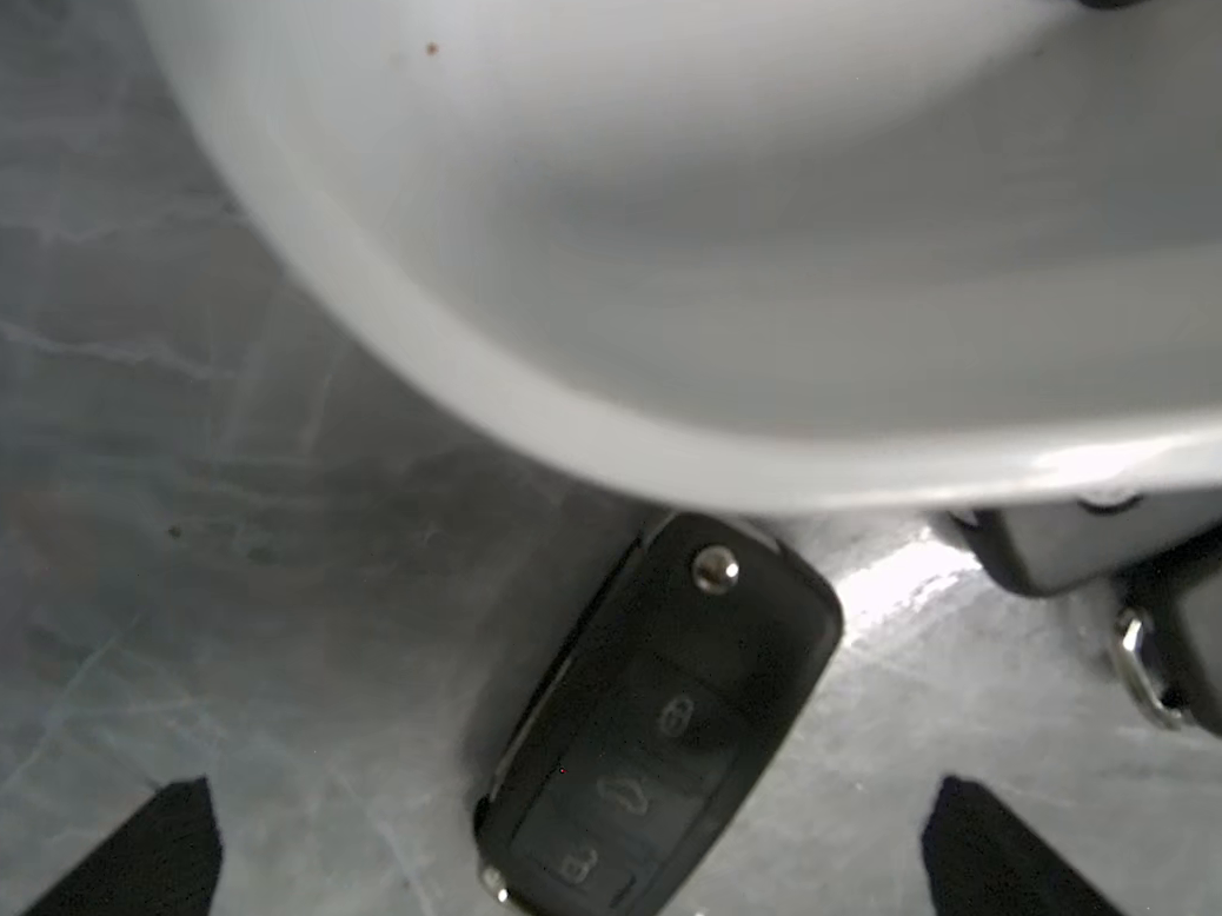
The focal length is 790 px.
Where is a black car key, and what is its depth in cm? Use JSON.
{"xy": [661, 715], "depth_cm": 11.7}
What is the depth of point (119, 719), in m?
0.132
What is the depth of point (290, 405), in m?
0.126
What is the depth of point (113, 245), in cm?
12.1
